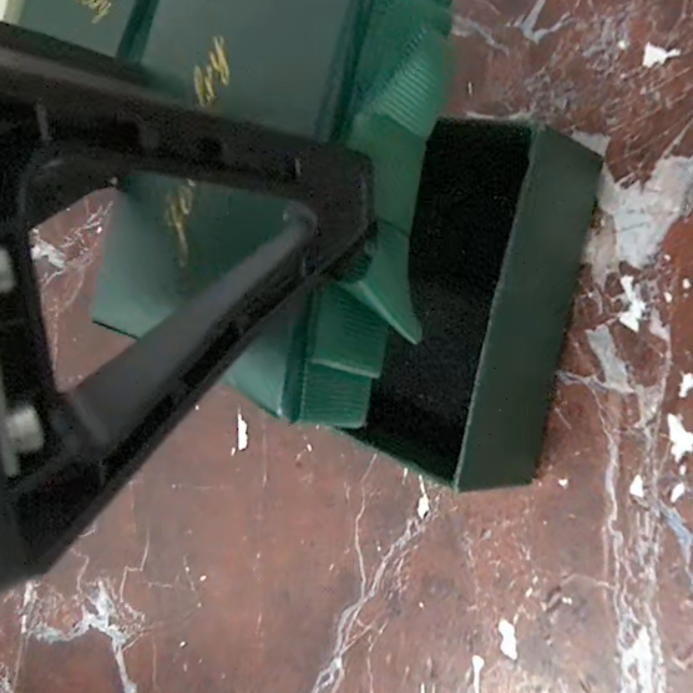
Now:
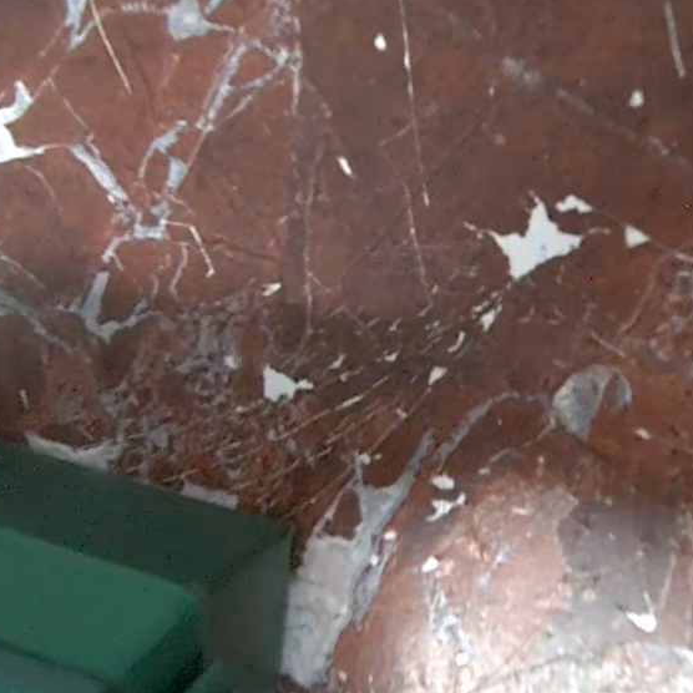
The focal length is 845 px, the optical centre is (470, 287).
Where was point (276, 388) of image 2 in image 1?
[652, 58]
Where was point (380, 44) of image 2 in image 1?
out of view
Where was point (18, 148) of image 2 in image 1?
out of view
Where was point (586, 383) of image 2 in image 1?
out of view
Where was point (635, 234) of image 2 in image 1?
out of view
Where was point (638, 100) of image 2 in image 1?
out of view
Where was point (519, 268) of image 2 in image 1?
out of view
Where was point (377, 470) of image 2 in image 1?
out of view
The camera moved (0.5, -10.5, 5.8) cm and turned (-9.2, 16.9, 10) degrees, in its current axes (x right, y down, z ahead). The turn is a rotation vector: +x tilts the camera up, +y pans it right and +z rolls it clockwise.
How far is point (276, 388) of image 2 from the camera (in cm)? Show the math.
In image 1: (652, 58)
Lens distortion: small, but non-square pixels can throw off triangulation
Depth by eye ~ 14.4 cm
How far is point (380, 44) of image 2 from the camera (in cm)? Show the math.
In image 1: out of view, so can't triangulate
Depth by eye ~ 13.1 cm
